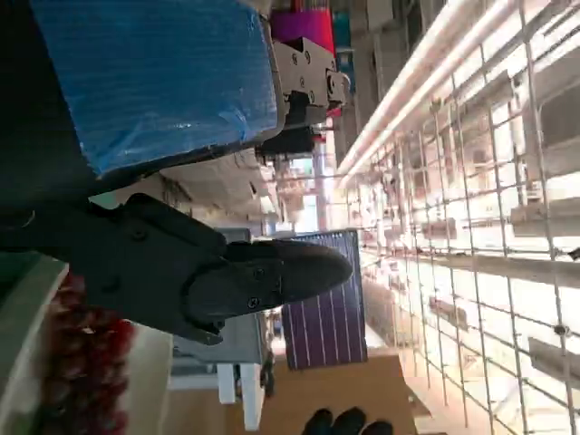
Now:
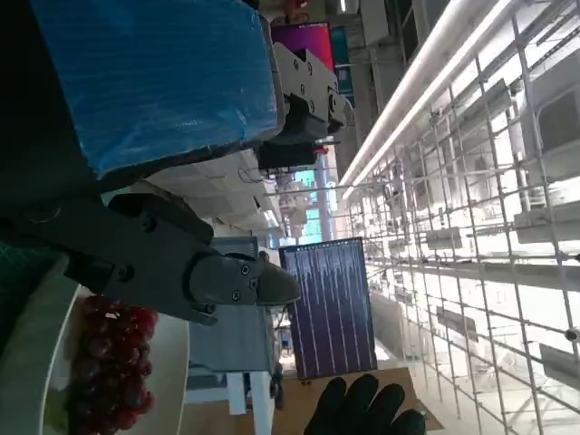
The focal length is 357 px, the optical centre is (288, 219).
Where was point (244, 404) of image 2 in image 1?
[234, 393]
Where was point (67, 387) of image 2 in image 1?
[36, 408]
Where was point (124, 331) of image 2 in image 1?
[100, 347]
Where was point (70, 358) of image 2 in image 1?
[39, 377]
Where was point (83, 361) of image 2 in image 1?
[54, 381]
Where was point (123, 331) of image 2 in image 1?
[99, 347]
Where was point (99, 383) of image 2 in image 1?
[70, 404]
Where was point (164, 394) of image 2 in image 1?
[145, 403]
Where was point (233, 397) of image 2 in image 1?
[223, 385]
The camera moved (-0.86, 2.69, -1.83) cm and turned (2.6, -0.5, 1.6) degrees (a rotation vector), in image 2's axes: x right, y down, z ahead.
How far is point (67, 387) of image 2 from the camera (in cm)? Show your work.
Match in image 1: (36, 408)
Lens distortion: small
Corrected for the turn = (36, 408) rotated by (-2.6, 0.5, -1.6) degrees = (40, 435)
Disparity in y = 435 - 387 = 48 px
Pixels from centre = 435 - 219 = 216 px
Depth = (focal length × move down - pixels from centre × move ahead) / disparity = (357 × 2.69 - 216 × (-1.83)) / 48 = (960.33 - (-395.28)) / 48 = 1355.61 / 48 = 28.2 cm
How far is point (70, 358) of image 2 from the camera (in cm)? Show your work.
Match in image 1: (39, 377)
Lens distortion: small
Corrected for the turn = (39, 377) rotated by (-2.6, 0.5, -1.6) degrees = (43, 403)
Disparity in y = 403 - 358 = 45 px
Pixels from centre = 403 - 219 = 184 px
Depth = (focal length × move down - pixels from centre × move ahead) / disparity = (357 × 2.69 - 184 × (-1.83)) / 45 = (960.33 - (-336.72)) / 45 = 1297.05 / 45 = 28.8 cm
